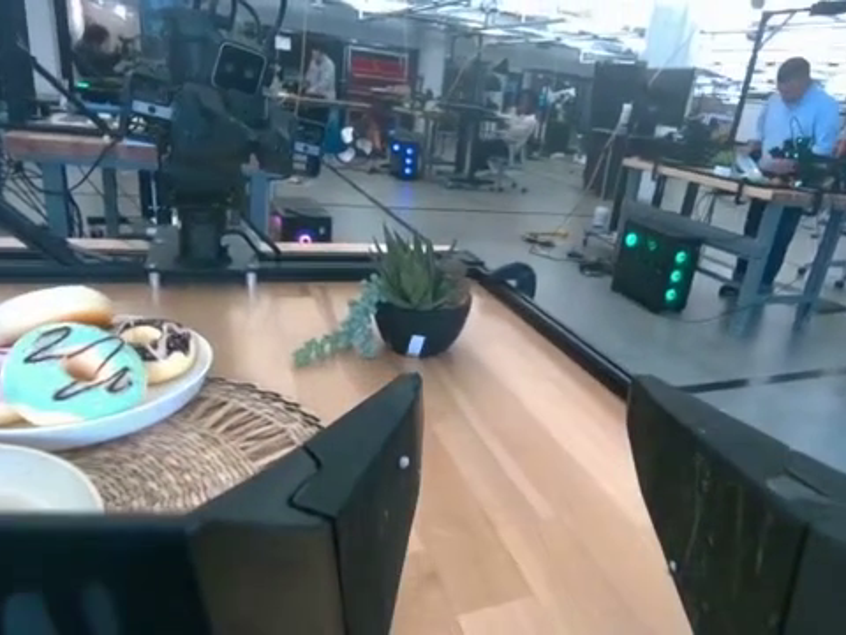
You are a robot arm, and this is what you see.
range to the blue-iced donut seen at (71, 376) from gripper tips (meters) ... 0.370
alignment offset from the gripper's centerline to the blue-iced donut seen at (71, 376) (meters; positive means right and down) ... [-0.266, 0.109]
